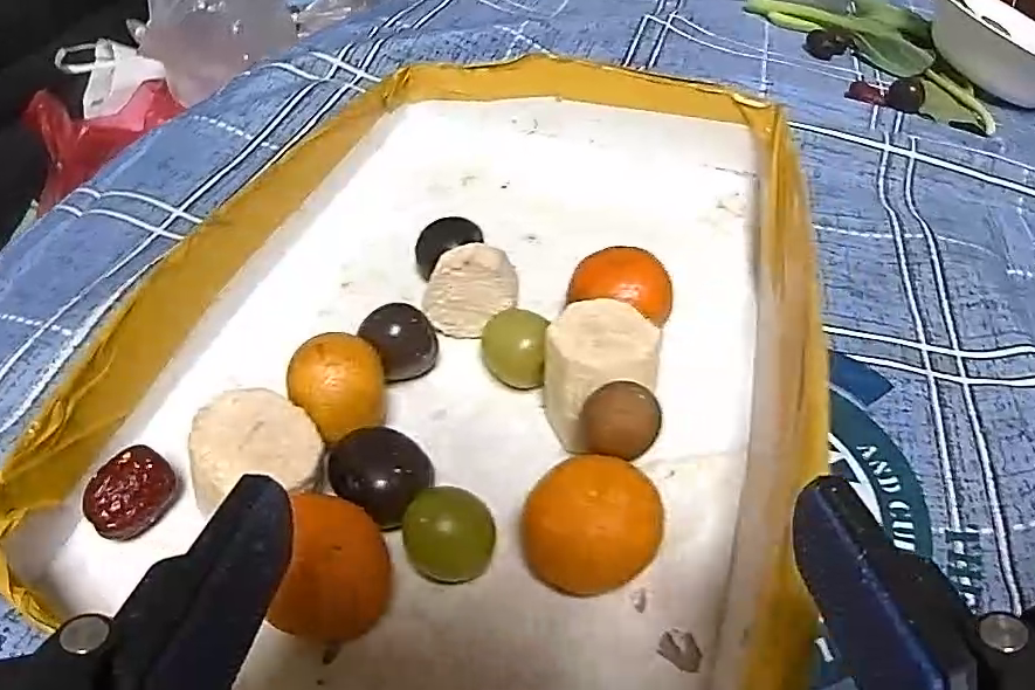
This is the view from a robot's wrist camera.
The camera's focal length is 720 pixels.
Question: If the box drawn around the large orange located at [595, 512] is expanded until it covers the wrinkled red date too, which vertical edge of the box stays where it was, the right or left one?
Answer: right

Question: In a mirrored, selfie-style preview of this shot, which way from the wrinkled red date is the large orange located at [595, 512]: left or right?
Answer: left

